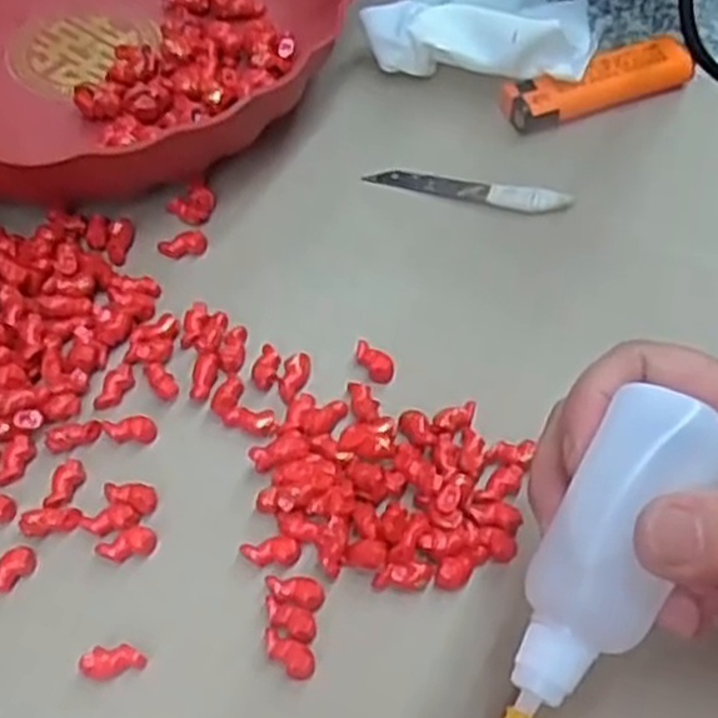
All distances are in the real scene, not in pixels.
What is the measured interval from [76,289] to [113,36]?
16.4 centimetres

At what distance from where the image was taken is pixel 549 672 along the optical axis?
214mm

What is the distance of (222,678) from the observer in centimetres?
26.4

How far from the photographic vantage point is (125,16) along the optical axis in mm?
446

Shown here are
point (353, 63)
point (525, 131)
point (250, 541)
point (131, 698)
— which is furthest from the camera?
point (353, 63)

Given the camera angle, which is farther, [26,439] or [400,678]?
[26,439]

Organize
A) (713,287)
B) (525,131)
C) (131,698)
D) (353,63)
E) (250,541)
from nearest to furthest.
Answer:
1. (131,698)
2. (250,541)
3. (713,287)
4. (525,131)
5. (353,63)

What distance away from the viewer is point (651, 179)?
1.251 feet

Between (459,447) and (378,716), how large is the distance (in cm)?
8.9

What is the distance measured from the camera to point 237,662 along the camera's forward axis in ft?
0.873

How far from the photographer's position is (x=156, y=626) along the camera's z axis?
0.272 m

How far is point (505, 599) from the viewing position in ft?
0.919

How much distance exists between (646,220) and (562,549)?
0.192 meters

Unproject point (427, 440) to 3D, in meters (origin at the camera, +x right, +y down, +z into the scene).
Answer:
(0.022, 0.027, 0.300)

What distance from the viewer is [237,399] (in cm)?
31.6

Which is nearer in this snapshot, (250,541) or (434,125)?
(250,541)

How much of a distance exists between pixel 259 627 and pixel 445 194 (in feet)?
0.639

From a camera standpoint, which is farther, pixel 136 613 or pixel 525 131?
pixel 525 131

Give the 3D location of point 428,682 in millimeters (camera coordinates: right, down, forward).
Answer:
(20, 95, 264)

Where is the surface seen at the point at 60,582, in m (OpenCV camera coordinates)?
(-0.093, 0.070, 0.279)

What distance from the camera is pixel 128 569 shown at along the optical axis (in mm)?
283

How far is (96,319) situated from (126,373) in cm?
2.7

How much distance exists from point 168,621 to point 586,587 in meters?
0.129
